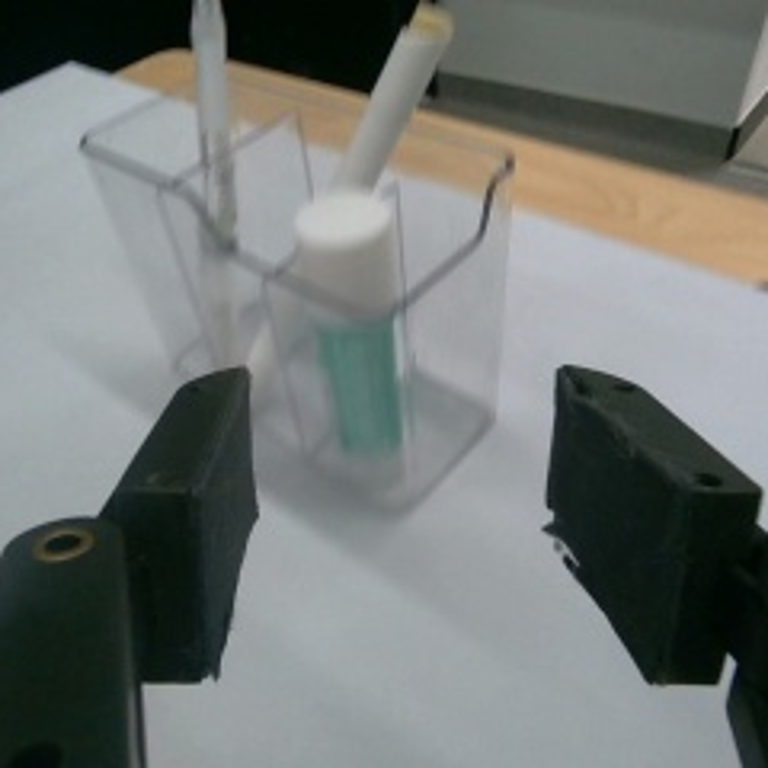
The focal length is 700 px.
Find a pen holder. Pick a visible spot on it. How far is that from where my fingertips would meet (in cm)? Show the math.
Where the fingertips would meet: pixel (396, 423), depth ≈ 11.2 cm
Pen holder: pixel (379, 372), depth ≈ 18.1 cm
Ahead = object depth - fingertip depth = 18.1 - 11.2 = 6.9 cm
Right of the fingertips ≈ 0.1 cm
Down from the fingertips ≈ -0.9 cm
Total distance = √(ahead² + right² + down²) = √(6.9² + 0.1² + (-0.9)²) = 7.0 cm
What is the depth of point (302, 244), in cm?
18.0
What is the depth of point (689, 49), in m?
1.409
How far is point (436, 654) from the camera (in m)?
0.194
